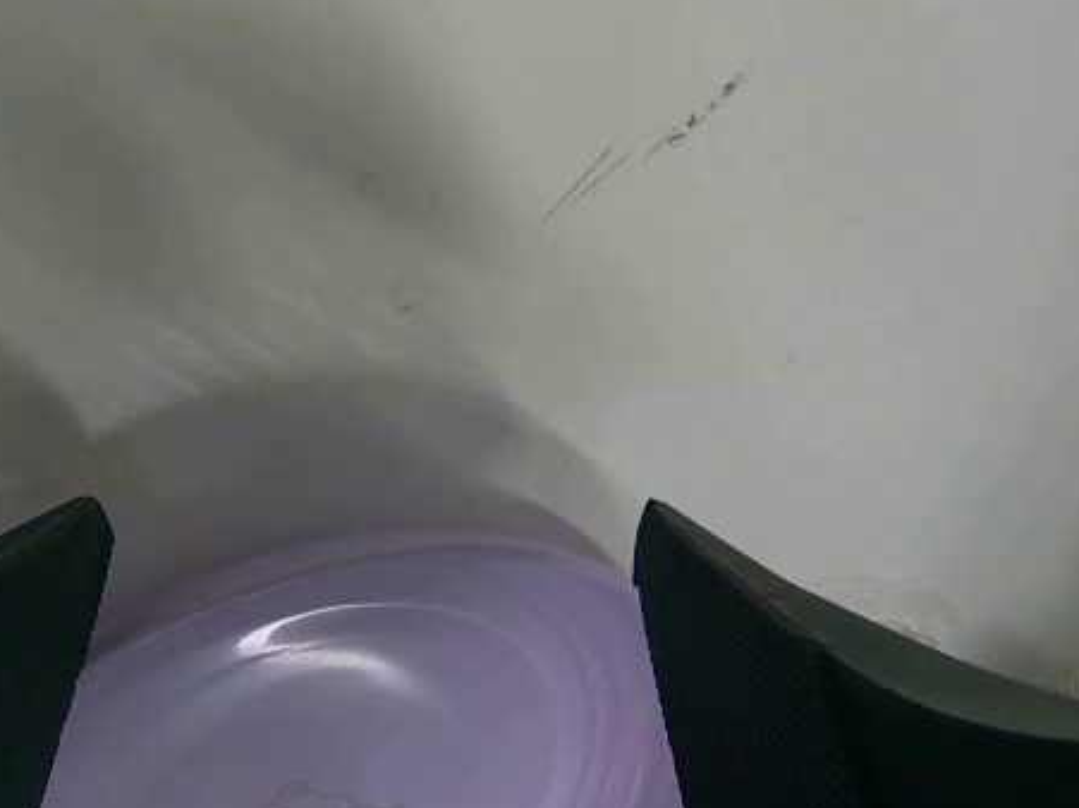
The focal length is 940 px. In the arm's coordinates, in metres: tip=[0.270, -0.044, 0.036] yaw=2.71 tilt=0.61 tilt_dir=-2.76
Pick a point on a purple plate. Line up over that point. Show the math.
Purple plate: pixel (391, 761)
Spot straight below the gripper: (307, 441)
Gap right in the image ≈ 0.015 m
Gap up in the image ≈ -0.083 m
Image right, in the arm's axes = (cos(yaw), sin(yaw)) = (cos(2.71), sin(2.71)) = (-0.908, 0.418)
Image up, in the arm's axes = (-sin(yaw), cos(yaw)) = (-0.418, -0.908)
Move = gap right × image right + gap up × image up = 0.015 × (-0.908, 0.418) + (-0.083) × (-0.418, -0.908) = (0.021, 0.082) m
Target = tip + move = (0.270, -0.044) + (0.021, 0.082) = (0.291, 0.038) m
Length of the move = √(0.021² + 0.082²) = 0.085 m
Lined up before the move (within 0.02 m)? 0.085 ≥ 0.02, so no
